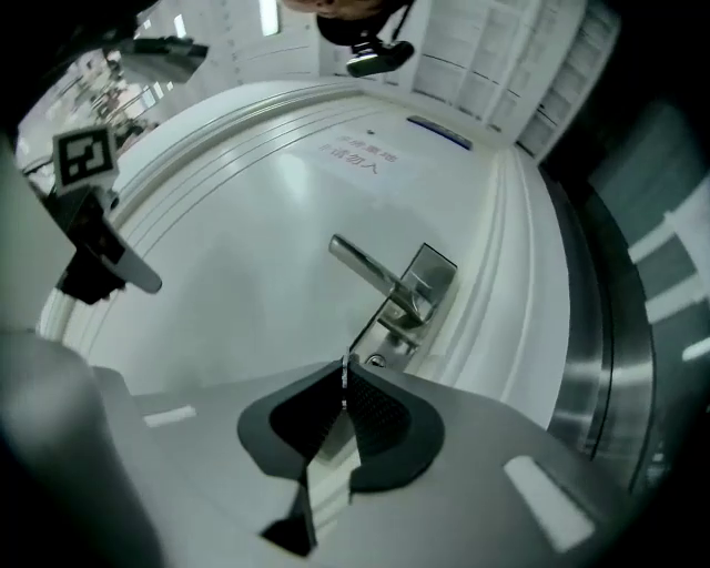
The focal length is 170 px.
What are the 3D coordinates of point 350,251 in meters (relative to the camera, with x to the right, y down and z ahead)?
(-0.004, -0.030, 0.173)

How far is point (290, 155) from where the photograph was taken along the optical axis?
13.45 inches

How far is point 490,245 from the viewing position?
0.814ft

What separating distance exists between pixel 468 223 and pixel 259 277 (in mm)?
409

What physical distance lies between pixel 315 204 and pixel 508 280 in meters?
0.35

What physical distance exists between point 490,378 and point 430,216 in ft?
0.94

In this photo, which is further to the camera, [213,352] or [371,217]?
[371,217]

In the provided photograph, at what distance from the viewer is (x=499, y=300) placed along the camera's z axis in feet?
0.66

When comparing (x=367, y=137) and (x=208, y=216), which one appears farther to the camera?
(x=367, y=137)

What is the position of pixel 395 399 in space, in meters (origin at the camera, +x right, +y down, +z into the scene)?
(0.018, 0.053, 0.064)

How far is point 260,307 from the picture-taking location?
0.21 m

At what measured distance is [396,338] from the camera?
0.20 metres

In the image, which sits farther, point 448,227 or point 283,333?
point 448,227

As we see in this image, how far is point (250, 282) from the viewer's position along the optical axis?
0.22 m

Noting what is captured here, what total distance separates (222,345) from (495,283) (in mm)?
408

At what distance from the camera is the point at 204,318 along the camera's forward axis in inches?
7.65

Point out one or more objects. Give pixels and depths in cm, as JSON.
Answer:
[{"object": "lever", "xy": [372, 271], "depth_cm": 17.2}, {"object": "thin metal key", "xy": [344, 382], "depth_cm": 9.9}, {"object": "round keyhole", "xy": [377, 361], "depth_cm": 18.8}]

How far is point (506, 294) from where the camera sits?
20.1 cm
